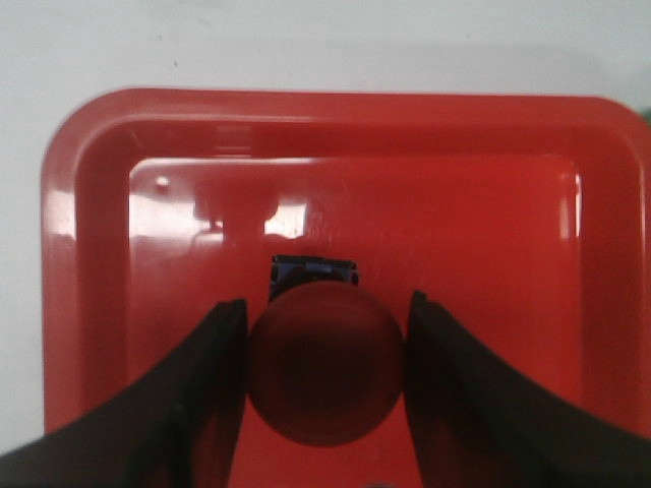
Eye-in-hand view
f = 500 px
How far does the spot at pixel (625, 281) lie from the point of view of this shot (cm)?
It's 22.9 cm away.
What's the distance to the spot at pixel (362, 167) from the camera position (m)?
0.235 m or so.
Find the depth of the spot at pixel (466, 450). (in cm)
8.2 cm, roughly.
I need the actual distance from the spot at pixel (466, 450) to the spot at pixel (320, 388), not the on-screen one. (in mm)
roughly 38 mm
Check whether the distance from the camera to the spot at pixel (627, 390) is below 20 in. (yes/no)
yes
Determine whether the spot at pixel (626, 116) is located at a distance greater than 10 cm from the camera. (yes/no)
yes
